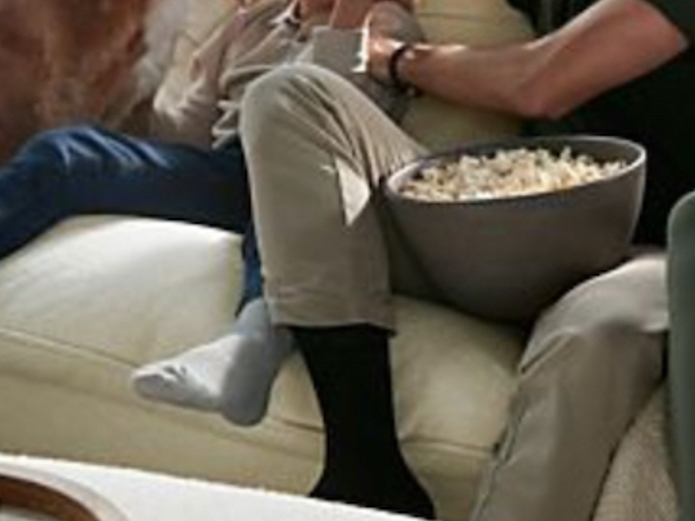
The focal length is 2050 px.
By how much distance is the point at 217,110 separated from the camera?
2747 millimetres

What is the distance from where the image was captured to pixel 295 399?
86.3 inches

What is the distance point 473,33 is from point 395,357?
71 centimetres

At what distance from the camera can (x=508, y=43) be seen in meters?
2.72

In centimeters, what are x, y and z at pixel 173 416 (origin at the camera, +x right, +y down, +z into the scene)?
(-19, 17, 228)

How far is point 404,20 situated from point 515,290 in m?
0.60

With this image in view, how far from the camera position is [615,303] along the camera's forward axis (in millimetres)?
2072

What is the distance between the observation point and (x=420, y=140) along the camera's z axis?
2659 millimetres

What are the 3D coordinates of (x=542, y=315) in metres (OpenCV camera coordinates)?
(0.21, 0.06, 2.20)

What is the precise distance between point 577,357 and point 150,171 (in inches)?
30.9

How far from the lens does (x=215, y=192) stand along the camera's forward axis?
8.62 feet

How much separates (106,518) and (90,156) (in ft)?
3.82

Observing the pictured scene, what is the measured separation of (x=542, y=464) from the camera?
1993mm

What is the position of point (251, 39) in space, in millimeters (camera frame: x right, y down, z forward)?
(-128, -297, 2758)

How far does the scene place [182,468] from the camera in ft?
7.49

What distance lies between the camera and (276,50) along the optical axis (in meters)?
2.71
